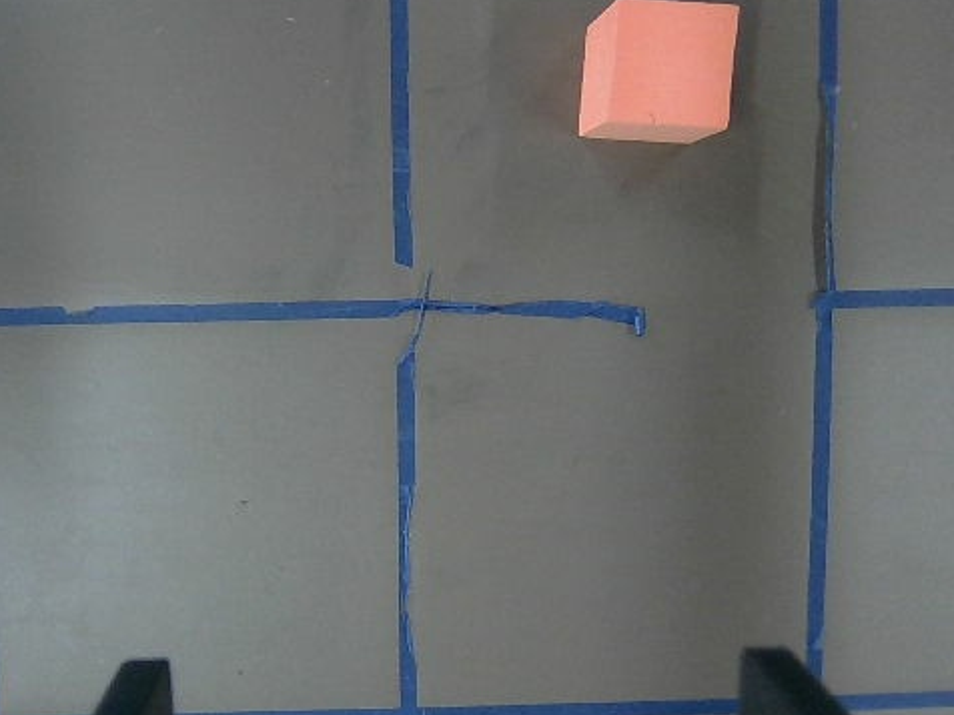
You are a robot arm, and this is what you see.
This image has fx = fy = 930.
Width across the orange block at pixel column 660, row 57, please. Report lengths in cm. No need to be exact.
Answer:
7 centimeters.
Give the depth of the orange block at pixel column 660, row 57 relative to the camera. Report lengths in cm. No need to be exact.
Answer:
45 centimeters.
